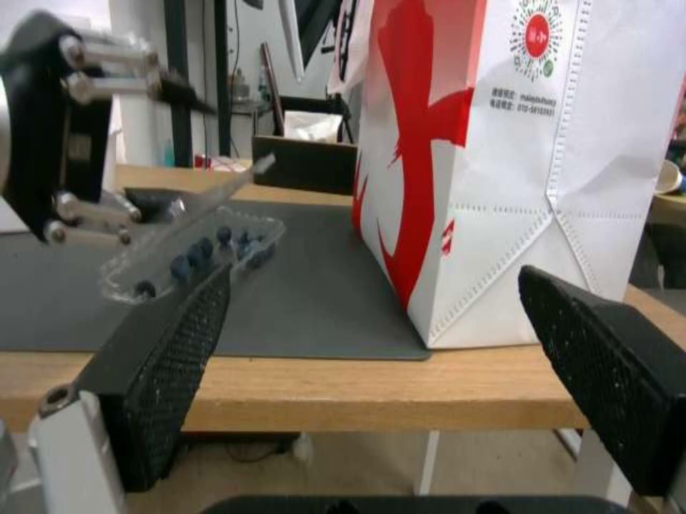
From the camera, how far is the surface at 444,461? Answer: 1.222 m
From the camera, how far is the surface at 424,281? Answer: 0.275 m
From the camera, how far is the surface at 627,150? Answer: 0.256 m
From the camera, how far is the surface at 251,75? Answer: 2.466 m
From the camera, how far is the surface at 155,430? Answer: 0.075 m
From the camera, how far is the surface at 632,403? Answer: 0.074 m
